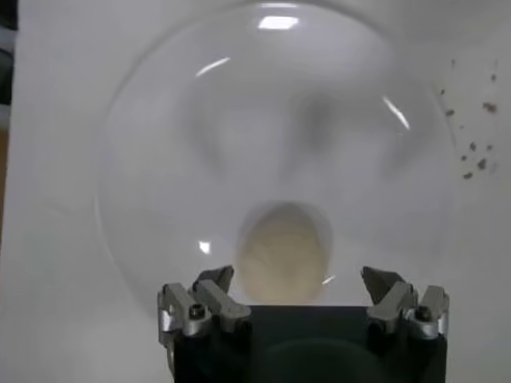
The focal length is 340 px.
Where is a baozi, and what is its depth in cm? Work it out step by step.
Position in the image: (281, 252)
Opposite edges: (237, 253), (329, 253)
Apparent size = 329 − 237 = 92 px
Physical size ≈ 8.5 cm
Depth = focal length × physical size / apparent size = 340 × 8.5 / 92 = 31.4 cm
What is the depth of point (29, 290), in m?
0.307
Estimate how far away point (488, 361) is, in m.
0.338
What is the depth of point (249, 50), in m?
0.299
